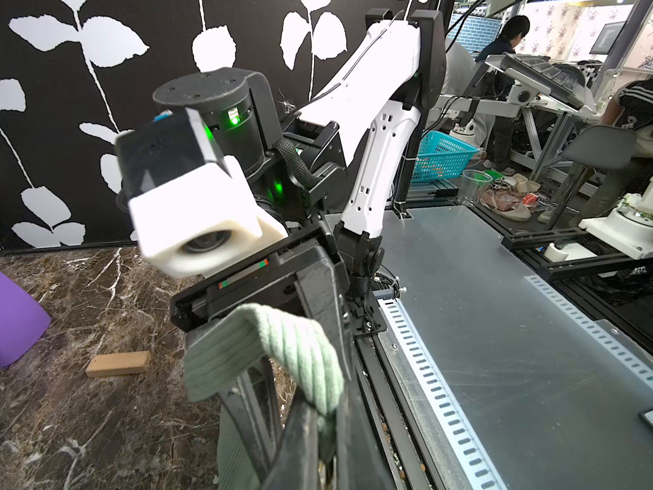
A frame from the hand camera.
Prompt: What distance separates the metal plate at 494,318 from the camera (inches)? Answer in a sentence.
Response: The estimated depth of the metal plate at 494,318 from the camera is 21.3 in.

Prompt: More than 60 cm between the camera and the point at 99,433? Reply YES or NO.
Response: NO

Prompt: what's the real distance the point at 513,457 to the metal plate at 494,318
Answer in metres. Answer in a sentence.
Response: From the point at 513,457 to the metal plate at 494,318 it is 0.235 m.

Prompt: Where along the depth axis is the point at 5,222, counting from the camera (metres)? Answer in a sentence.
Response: The distance from the camera to the point at 5,222 is 0.625 m.

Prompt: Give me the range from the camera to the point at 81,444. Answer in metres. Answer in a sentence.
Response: In this image, the depth of the point at 81,444 is roughly 0.338 m.

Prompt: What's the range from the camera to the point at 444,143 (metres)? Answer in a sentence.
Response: Relative to the camera, the point at 444,143 sits at a depth of 1.096 m.

